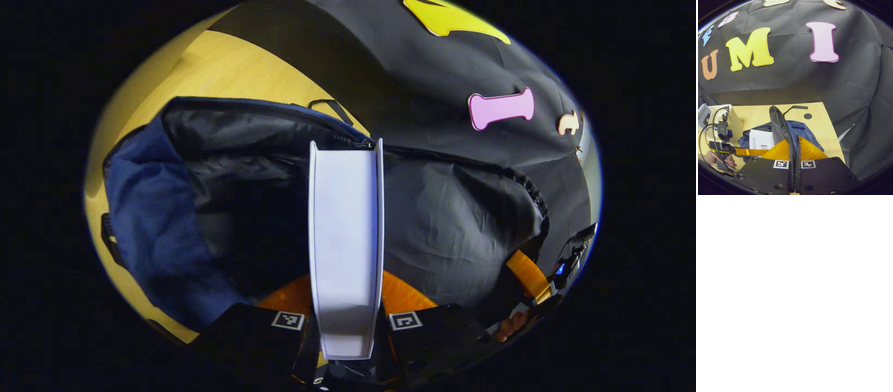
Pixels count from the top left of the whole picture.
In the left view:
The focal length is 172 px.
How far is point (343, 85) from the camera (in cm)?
36.7
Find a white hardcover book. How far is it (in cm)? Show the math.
Pixel: (346, 239)
Opposite edges: (308, 250), (383, 250)
Size in the image = 383 - 308 = 75 px
Real size ≈ 4.2 cm
Depth = focal length · real size / size in the image = 172 · 4.2 / 75 = 9.6 cm
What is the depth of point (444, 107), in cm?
36.7
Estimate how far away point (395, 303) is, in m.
0.081
